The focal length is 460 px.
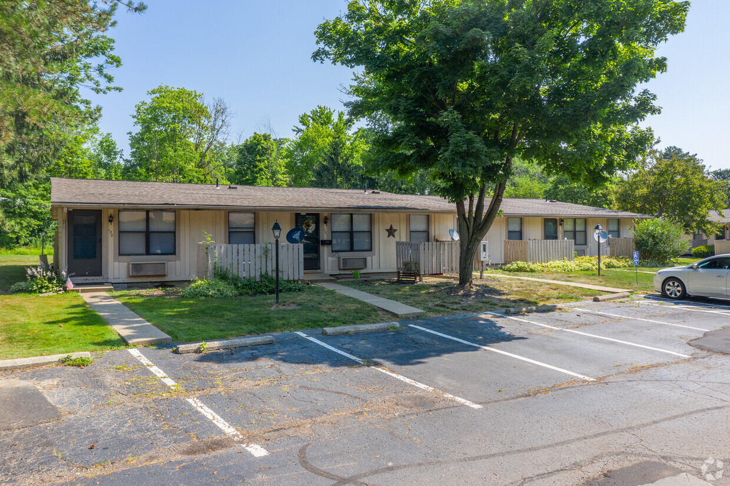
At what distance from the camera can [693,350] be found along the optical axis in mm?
7922

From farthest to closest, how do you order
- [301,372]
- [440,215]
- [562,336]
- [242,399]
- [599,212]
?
[599,212]
[440,215]
[562,336]
[301,372]
[242,399]

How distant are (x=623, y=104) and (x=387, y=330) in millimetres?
9045

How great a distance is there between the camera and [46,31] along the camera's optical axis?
11086 millimetres

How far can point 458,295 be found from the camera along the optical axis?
540 inches

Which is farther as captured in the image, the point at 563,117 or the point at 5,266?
the point at 5,266

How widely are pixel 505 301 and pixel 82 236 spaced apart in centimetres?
1291

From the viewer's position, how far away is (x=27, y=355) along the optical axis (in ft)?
22.5

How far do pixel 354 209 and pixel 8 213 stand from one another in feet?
93.0

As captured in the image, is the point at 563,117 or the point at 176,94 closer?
the point at 563,117

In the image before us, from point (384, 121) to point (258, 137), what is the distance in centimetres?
1671

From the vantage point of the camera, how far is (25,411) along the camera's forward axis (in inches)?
196

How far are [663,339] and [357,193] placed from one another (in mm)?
14852

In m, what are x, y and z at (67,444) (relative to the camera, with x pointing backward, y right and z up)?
(-4.25, -2.74, -1.86)

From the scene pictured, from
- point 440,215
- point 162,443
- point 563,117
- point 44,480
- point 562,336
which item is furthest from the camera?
point 440,215

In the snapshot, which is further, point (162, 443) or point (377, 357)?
point (377, 357)

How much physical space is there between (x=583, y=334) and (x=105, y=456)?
27.8 ft

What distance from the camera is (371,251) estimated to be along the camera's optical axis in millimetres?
18172

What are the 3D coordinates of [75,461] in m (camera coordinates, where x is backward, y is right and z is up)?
(-3.93, -2.48, -1.87)

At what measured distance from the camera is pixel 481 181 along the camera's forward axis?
46.2 feet

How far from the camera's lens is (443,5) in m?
13.5

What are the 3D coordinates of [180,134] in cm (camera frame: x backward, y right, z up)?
(-3947, -1584, 932)

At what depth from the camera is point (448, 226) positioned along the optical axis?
20234 mm
